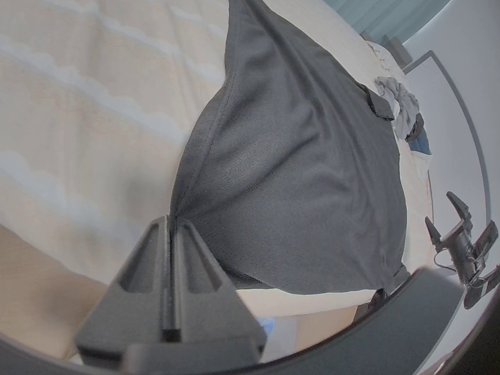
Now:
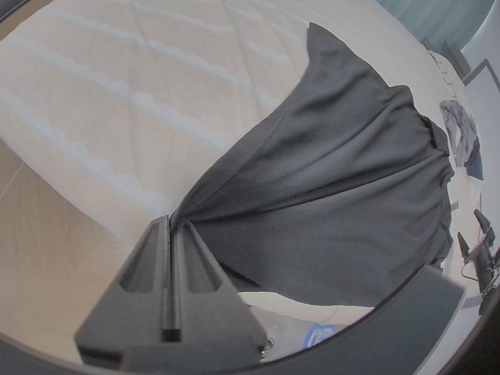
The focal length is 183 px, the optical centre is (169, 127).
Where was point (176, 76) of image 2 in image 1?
[24, 11]
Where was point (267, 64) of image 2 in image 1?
out of view
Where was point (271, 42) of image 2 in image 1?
out of view
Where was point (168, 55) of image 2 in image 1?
out of view
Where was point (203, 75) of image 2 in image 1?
[51, 9]
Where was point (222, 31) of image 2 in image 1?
out of view
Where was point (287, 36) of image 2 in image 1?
out of view
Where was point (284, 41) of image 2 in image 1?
out of view
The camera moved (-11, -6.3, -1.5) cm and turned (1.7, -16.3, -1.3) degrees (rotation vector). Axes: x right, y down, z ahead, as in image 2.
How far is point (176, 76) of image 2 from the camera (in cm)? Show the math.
In image 1: (24, 11)
Lens distortion: too large to triangulate
Depth by eye ≈ 19.4 cm
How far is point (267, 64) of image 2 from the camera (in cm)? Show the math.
In image 1: out of view, so can't triangulate
Depth by eye ≈ 20.7 cm
